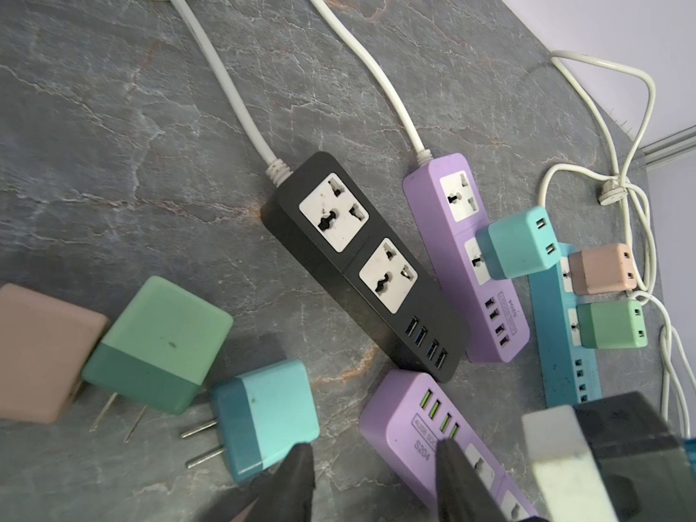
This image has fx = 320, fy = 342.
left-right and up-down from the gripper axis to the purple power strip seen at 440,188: right by 5.7 cm and up by 3.7 cm
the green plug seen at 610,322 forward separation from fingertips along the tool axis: 18.3 cm
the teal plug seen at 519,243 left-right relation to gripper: right
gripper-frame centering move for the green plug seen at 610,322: right by 22.7 cm and down by 7.9 cm
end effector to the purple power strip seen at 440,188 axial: 18.2 cm
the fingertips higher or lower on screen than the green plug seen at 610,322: lower
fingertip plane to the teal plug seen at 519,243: 14.9 cm
